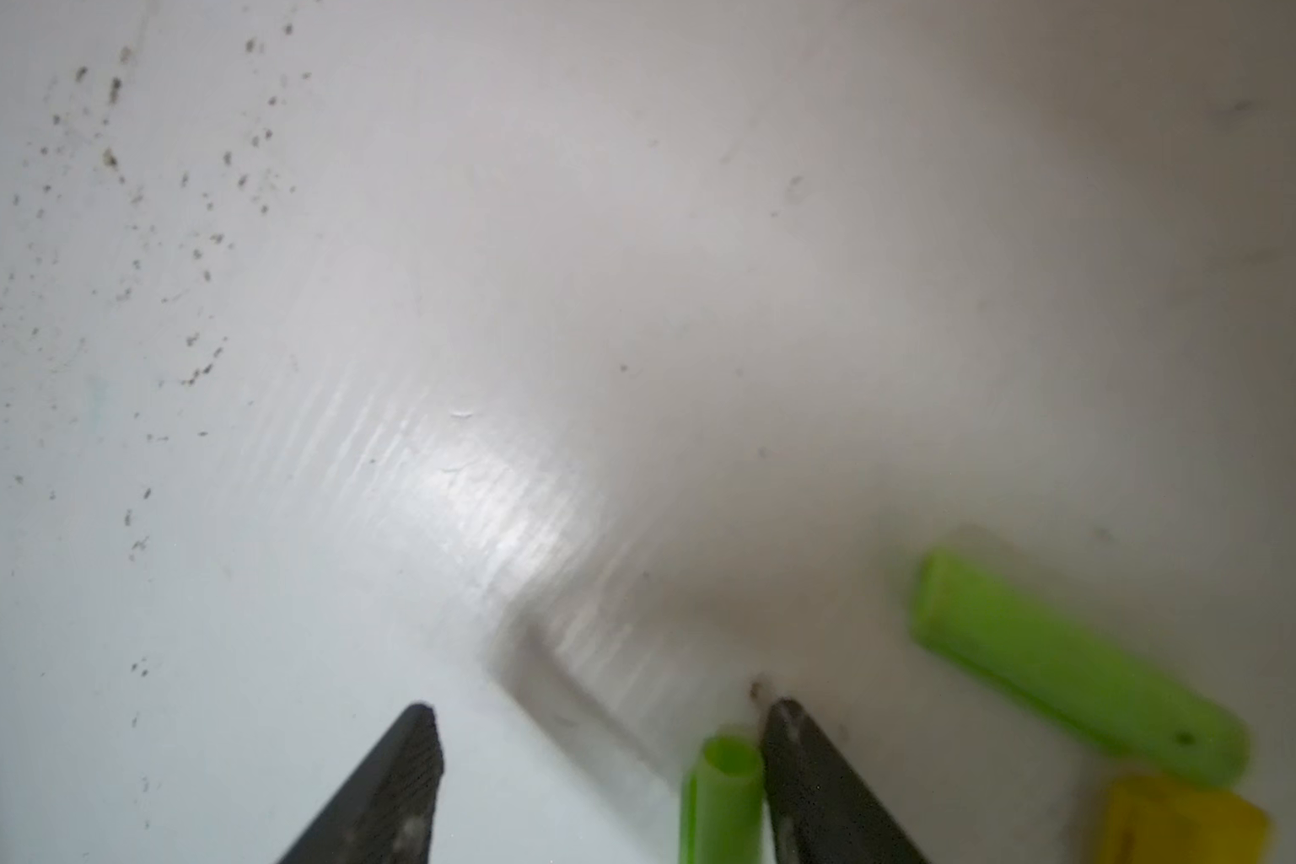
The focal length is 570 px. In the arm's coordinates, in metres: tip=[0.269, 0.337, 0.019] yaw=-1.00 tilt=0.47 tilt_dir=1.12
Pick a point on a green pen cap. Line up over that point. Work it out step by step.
Green pen cap: at (719, 846)
Where the gripper would land: (611, 698)
Error right in the image ≈ 0.020 m
Error up in the image ≈ -0.019 m
Image right, in the arm's axes = (cos(yaw), sin(yaw)) = (cos(-1.00), sin(-1.00)) = (0.540, -0.841)
Image up, in the arm's axes = (-sin(yaw), cos(yaw)) = (0.841, 0.540)
Move = error right * image right + error up * image up = 0.020 * (0.540, -0.841) + (-0.019) * (0.841, 0.540) = (-0.005, -0.027) m
Goal = tip + move = (0.269, 0.337) + (-0.005, -0.027) = (0.264, 0.310) m
Length of the move = sqrt((-0.005)^2 + (-0.027)^2) = 0.027 m
Lined up to begin with (within 0.02 m)? 0.027 >= 0.02, so no
